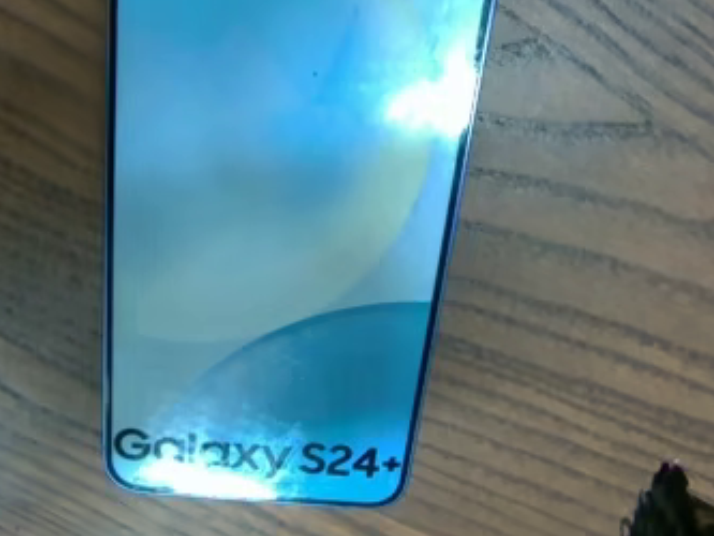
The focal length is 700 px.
the surface at <183, 99> depth value: 13.9 cm
measured depth of the surface at <595, 399>: 18.3 cm
camera range to the surface at <631, 500>: 19.5 cm
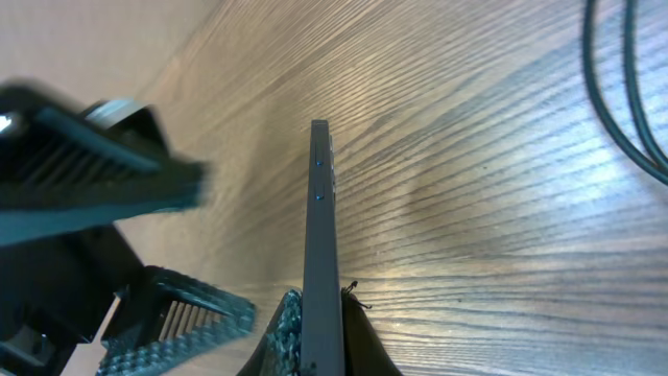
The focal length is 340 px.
the surface at <361, 194> depth value: 28.8 cm
measured depth of the surface at <613, 264>: 17.8 cm
camera range to the surface at <609, 130>: 18.1 cm
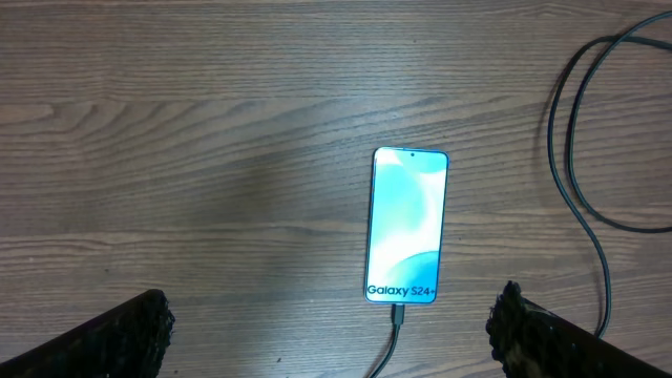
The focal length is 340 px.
the surface at <656, 356> depth value: 39.0 cm
measured depth of the surface at <618, 159>: 36.5 cm
camera range to the surface at <543, 265>: 36.9 cm
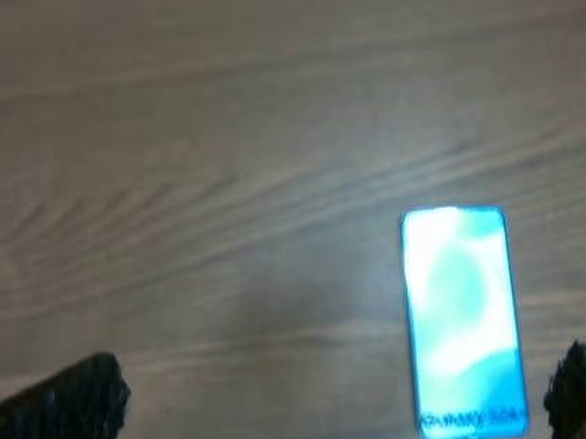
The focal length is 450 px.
the surface at <472, 35> depth value: 35.0 cm
measured depth of the surface at <472, 82>: 34.3 cm
camera range to the surface at <445, 252>: 31.4 cm
